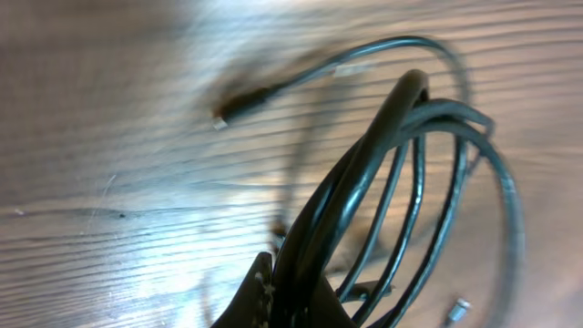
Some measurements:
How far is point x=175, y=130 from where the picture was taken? 13 centimeters
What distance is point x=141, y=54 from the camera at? 12 centimeters
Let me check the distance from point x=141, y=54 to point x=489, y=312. 44 centimeters
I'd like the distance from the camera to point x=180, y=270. 17 centimeters
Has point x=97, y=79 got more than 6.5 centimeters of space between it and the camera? yes
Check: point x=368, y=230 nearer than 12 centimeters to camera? no
